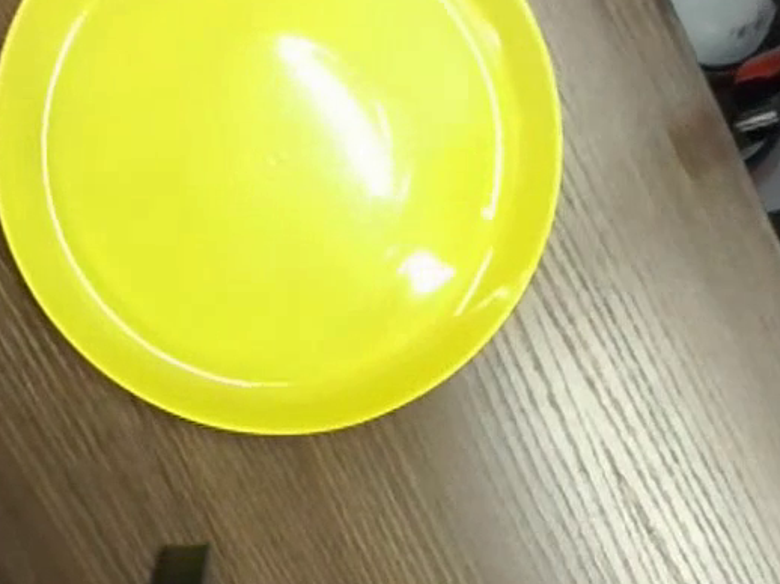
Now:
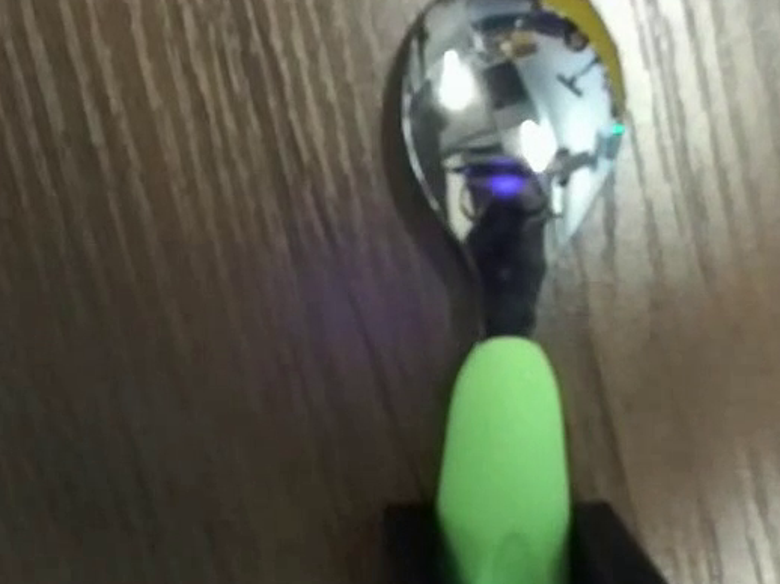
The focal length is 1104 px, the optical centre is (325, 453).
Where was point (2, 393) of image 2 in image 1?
out of view
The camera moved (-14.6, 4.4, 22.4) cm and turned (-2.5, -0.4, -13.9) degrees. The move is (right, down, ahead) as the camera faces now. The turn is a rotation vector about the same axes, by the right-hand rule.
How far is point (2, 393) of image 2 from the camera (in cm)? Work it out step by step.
In image 1: out of view, so can't triangulate
Depth by eye ≈ 16.9 cm
